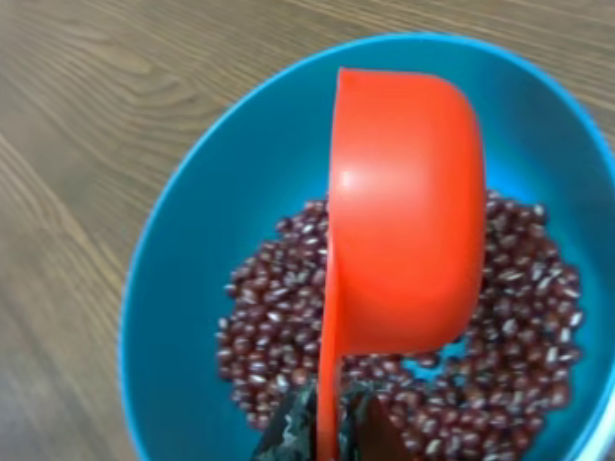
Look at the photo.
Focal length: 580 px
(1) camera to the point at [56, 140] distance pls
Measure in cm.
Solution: Around 48.2 cm.
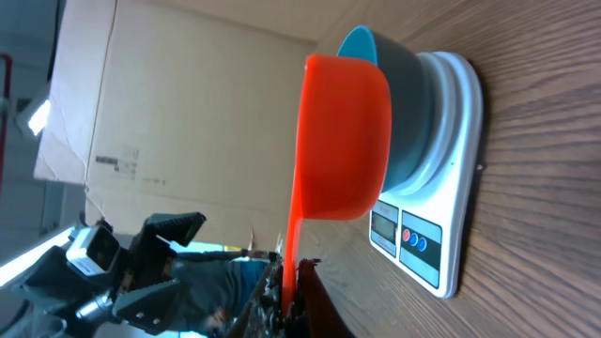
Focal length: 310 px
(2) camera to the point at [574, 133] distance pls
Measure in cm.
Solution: Around 18.3 cm.
